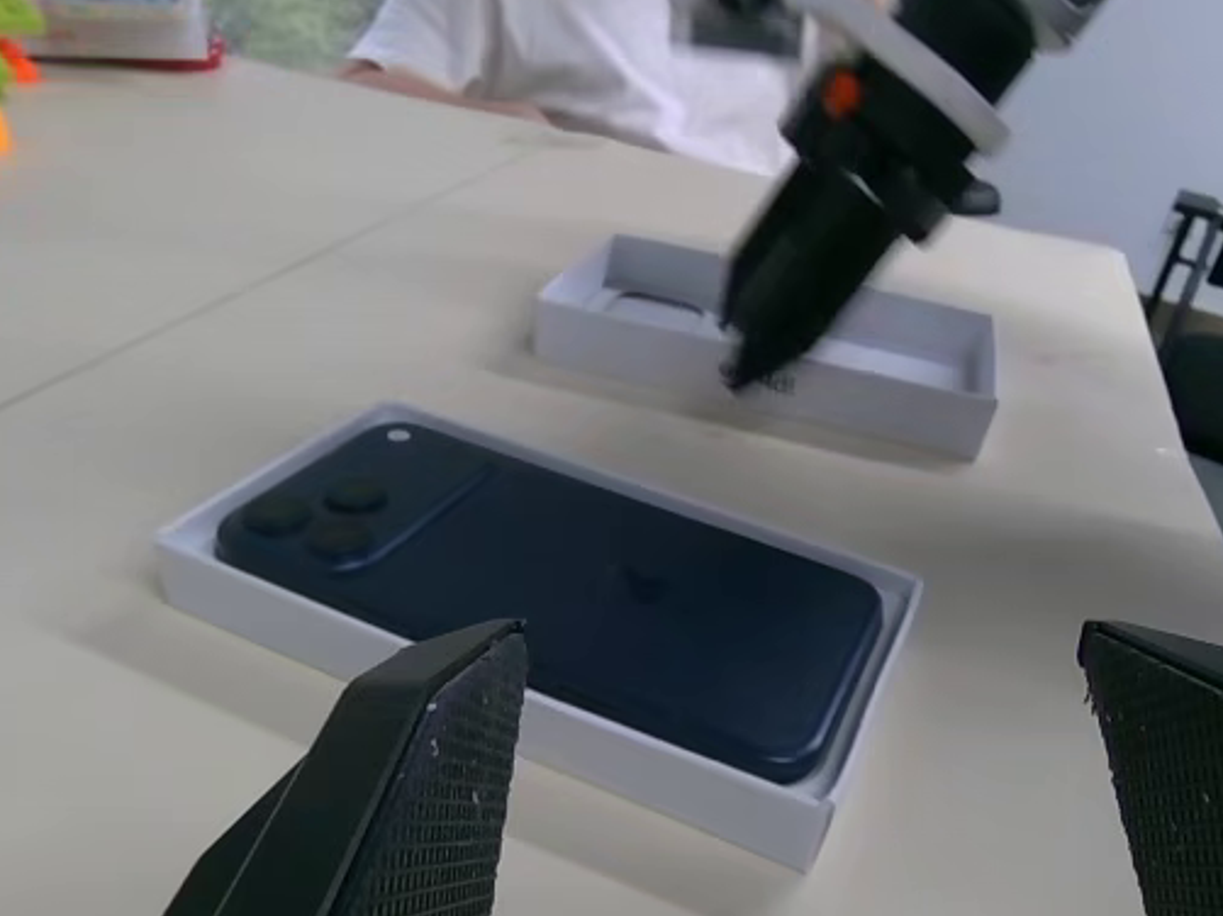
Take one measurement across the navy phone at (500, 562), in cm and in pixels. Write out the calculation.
Physical size ~ 15.2 cm
Endpoints: (281, 482), (851, 692)
Size in pixels = sqrt((851 - 281)**2 + (692 - 482)**2) = 607 px
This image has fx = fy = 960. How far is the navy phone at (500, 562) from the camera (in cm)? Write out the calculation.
Depth = focal length * physical size / size in pixels = 960 * 15.2 / 607 = 24.0 cm
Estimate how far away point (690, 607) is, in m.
0.229
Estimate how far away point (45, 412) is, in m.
0.289
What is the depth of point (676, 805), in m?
0.202
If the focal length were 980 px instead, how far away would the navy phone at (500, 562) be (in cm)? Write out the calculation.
Depth = focal length * physical size / size in pixels = 980 * 15.2 / 607 = 24.5 cm
